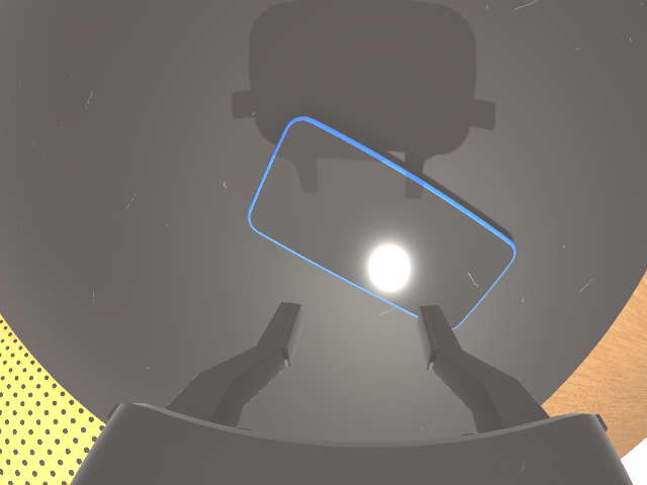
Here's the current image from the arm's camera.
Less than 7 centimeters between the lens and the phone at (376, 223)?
nope
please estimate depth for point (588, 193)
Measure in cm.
11.6 centimeters
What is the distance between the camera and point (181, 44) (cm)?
13.2 centimeters
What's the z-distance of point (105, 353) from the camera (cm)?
28.1 centimeters
